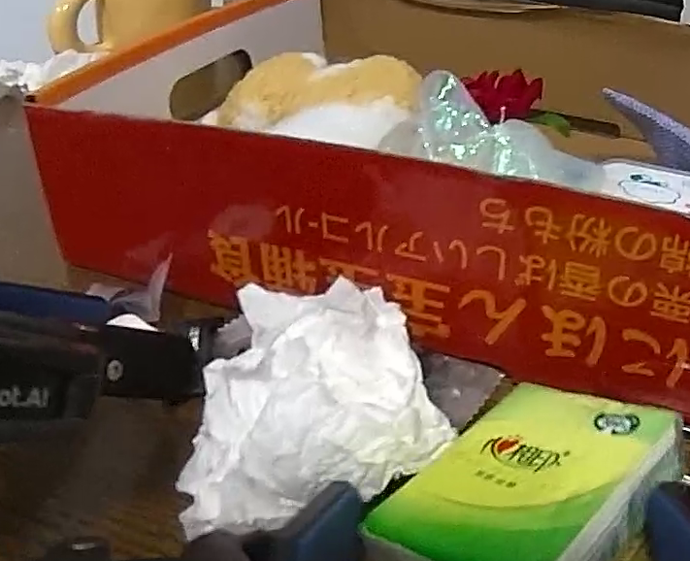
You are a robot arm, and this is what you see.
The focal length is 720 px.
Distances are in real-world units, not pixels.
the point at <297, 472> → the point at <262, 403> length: 0.017 m
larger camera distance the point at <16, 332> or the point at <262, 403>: the point at <262, 403>
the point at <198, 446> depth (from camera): 0.168 m
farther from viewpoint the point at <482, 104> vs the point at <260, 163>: the point at <482, 104>
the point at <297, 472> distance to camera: 0.158 m
